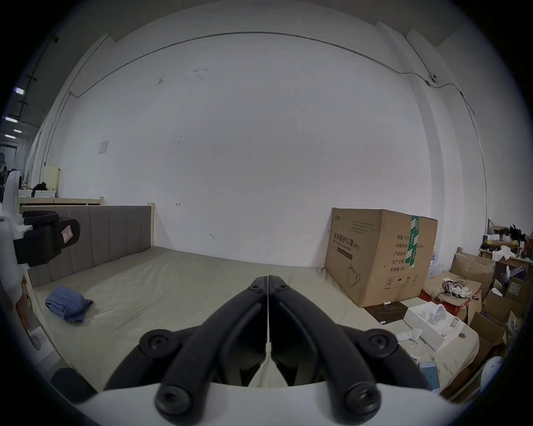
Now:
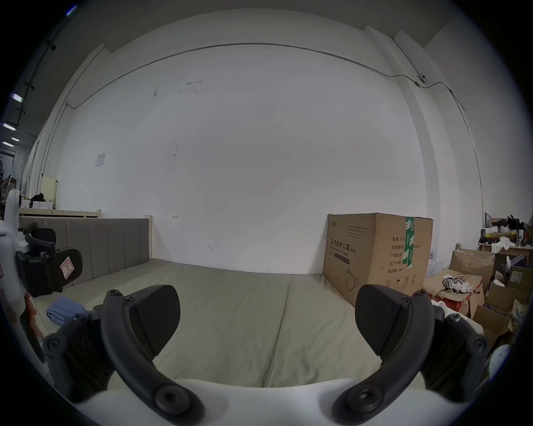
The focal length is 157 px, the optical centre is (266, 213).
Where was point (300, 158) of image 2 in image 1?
[307, 150]
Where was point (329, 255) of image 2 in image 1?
[332, 249]
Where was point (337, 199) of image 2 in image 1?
[342, 193]
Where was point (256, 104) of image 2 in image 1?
[264, 93]
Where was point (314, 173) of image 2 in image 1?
[320, 165]
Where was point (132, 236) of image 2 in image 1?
[134, 224]
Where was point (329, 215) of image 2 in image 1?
[333, 209]
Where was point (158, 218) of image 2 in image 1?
[160, 206]
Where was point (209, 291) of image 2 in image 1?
[209, 281]
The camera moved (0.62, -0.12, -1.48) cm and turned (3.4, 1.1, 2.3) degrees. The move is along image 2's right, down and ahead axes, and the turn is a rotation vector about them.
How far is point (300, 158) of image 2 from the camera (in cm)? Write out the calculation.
Same point in image 1: (307, 150)
Lens distortion: small
Corrected for the turn = (307, 150) rotated by (-3.4, -1.1, -2.3) degrees = (301, 159)
Parallax in x = 301 − 300 = 1 px, too small to triangulate
Depth ≈ 123.1 cm
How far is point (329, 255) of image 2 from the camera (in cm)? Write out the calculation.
Same point in image 1: (332, 249)
Lens distortion: too large to triangulate
Depth ≈ 111.5 cm
